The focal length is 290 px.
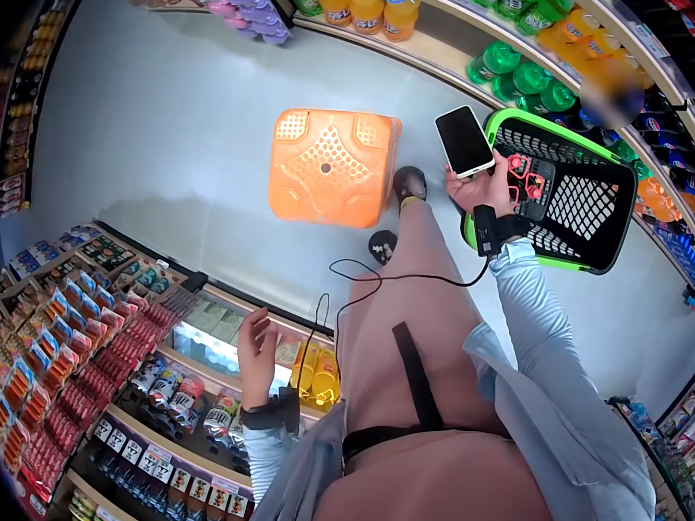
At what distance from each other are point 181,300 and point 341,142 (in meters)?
0.931

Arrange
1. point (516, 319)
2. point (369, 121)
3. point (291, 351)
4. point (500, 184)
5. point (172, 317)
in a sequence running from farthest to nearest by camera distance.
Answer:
1. point (291, 351)
2. point (172, 317)
3. point (369, 121)
4. point (500, 184)
5. point (516, 319)

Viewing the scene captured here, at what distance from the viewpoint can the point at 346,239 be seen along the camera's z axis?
1.242 meters

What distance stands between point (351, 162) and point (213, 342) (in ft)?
2.985

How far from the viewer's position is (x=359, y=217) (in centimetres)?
73.7

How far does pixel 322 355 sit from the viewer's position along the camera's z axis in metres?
1.262

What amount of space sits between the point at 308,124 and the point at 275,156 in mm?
114

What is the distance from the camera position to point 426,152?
42.40 inches

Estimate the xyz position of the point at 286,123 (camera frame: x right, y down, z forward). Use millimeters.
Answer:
(-160, -330, 653)

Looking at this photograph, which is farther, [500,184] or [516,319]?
[500,184]

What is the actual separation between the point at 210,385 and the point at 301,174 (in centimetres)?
86.7

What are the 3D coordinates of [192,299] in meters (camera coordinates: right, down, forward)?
(-0.696, 0.166, 1.171)

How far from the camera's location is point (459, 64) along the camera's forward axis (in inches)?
31.92

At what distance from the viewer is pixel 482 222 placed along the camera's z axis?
1.213ft

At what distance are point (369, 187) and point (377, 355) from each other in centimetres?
39.1

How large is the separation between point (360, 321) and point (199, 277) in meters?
1.001

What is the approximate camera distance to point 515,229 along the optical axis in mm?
381

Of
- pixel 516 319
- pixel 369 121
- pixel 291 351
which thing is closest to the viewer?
pixel 516 319

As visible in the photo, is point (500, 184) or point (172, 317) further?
point (172, 317)

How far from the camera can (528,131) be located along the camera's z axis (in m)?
0.653

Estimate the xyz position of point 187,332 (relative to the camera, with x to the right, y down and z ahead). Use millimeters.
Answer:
(-685, 291, 1081)

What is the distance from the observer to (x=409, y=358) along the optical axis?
1.648ft
